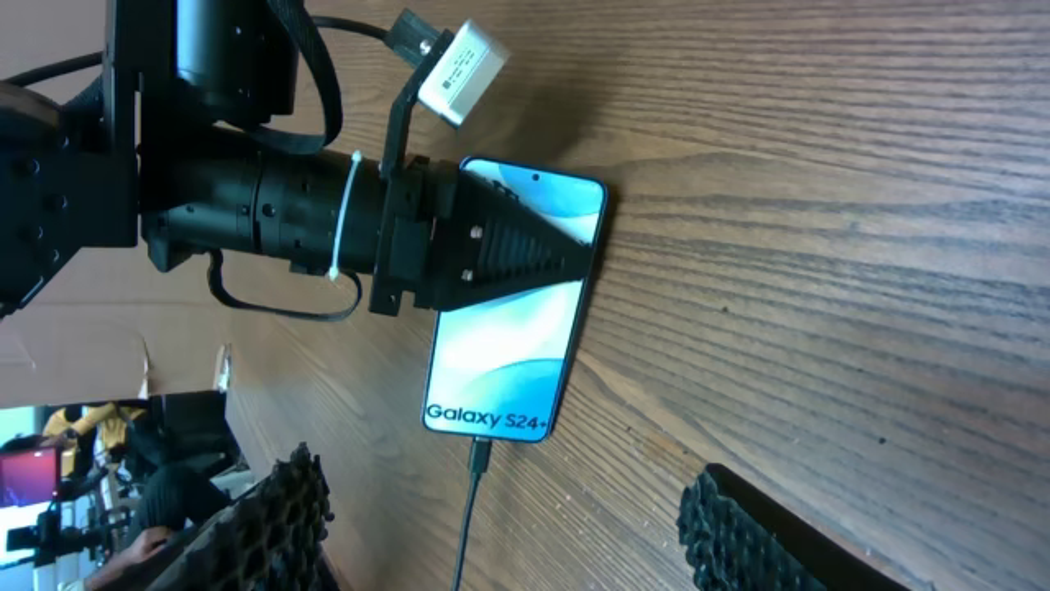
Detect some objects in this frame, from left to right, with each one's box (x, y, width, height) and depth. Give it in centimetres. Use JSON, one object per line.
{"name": "black office chair", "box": [118, 391, 123, 93], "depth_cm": 304.5}
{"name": "smartphone", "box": [422, 159, 185, 283], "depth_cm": 30.3}
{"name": "black charging cable", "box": [451, 437, 41, 154], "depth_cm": 34.0}

